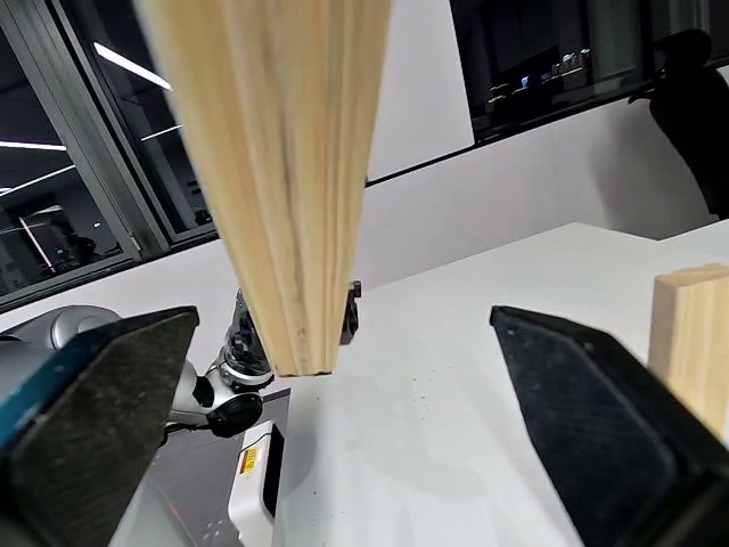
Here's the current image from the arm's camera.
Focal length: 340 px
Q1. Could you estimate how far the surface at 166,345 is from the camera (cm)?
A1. Maybe 8.4 centimeters.

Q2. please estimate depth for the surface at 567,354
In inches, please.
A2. That's 2.6 inches.

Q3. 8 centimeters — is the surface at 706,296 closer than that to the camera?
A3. No.

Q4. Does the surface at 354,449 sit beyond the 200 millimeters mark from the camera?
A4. Yes.

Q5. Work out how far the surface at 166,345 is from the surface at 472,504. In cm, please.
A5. It's about 35.2 centimeters.

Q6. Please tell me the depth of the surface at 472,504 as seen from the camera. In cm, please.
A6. That's 33.5 centimeters.

